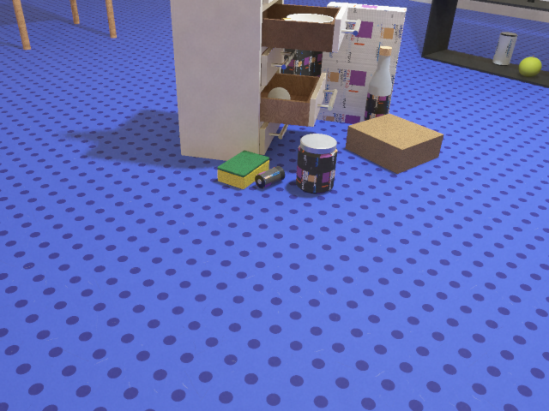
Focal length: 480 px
Of the pair the battery at (269, 177) and pixel (416, 91), the one farther out is pixel (416, 91).
Of the pair pixel (546, 53) and pixel (387, 157), the one farther out is pixel (546, 53).
The camera sees the bottle at (379, 86) at a depth of 1229 mm.
The camera sees pixel (220, 131) at a depth of 1109 mm.
The camera sees the box at (394, 142) at a depth of 1117 mm.
Pixel (428, 157) sits 1173 mm from the camera.
Pixel (175, 111) has a depth from the camera of 1411 mm.
The z-distance from the camera to pixel (277, 89) is 1128 mm.
